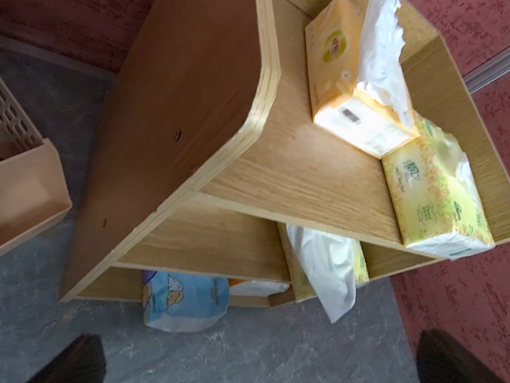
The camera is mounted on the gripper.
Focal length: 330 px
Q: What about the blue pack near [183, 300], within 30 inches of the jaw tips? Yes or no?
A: Yes
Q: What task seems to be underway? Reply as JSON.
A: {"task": "unclear, possibly picking up or arranging packs on a shelf"}
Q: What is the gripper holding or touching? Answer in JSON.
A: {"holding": null, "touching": null}
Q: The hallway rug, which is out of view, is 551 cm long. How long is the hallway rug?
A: 551 cm
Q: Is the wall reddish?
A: Yes, it is.
